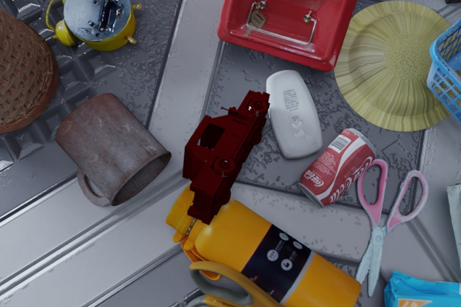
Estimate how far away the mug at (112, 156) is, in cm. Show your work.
Opposite edges: (70, 113), (143, 189)
True span parallel to the image plane ≈ 12.6 cm
Span in the image = sqrt((143 - 70)^2 + (189 - 113)^2) = 105 px
Focal length ≈ 580 px
Distance = focal length * true span / span in the image = 580 * 12.6 / 105 = 69.6 cm
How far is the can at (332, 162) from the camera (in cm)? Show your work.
Opposite edges: (365, 137), (309, 197)
True span parallel to the image plane ≈ 10.2 cm
Span in the image = sqrt((365 - 309)^2 + (197 - 137)^2) = 82 px
Distance = focal length * true span / span in the image = 580 * 10.2 / 82 = 72.1 cm
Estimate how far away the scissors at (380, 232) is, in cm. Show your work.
Opposite edges: (419, 171), (356, 280)
True span parallel to the image plane ≈ 15.7 cm
Span in the image = sqrt((419 - 356)^2 + (280 - 171)^2) = 126 px
Distance = focal length * true span / span in the image = 580 * 15.7 / 126 = 72.3 cm
